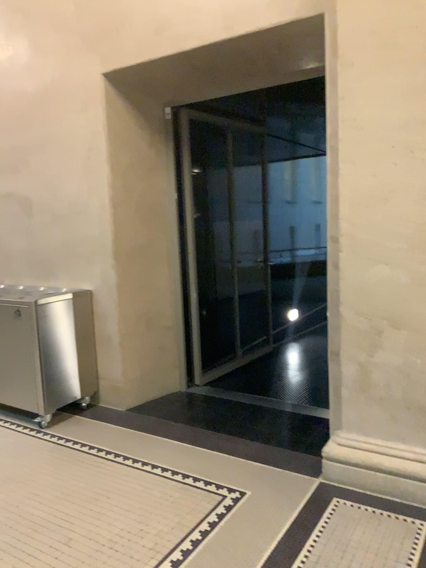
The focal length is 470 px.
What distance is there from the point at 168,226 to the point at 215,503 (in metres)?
2.34

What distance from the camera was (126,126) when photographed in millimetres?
3758

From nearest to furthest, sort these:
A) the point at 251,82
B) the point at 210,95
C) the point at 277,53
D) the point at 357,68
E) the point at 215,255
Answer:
the point at 357,68 → the point at 277,53 → the point at 251,82 → the point at 210,95 → the point at 215,255

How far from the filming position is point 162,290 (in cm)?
413

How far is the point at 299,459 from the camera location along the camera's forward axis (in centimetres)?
300

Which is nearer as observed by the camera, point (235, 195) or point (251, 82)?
point (251, 82)

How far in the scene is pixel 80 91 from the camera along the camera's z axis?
3818 millimetres

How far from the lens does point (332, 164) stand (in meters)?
2.71

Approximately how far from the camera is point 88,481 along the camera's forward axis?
9.30 feet

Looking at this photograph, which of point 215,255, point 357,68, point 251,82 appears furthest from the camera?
point 215,255

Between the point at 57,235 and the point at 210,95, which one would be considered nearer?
the point at 210,95

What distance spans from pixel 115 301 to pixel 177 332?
2.32 feet

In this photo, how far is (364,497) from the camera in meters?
2.57

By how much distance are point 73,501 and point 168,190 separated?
99.4 inches

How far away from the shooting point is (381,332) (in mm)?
2574

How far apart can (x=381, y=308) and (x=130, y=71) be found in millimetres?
2478

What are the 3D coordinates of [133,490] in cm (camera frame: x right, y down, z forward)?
(-45, 122, 272)

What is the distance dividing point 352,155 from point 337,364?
3.92 feet

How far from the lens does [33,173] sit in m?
4.24

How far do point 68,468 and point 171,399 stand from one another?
1268 millimetres

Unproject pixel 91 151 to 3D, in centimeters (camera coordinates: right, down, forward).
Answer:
(-98, -102, 381)

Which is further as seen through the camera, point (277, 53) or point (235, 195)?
point (235, 195)

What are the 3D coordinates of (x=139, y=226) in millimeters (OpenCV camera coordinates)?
(-594, -423, 3881)
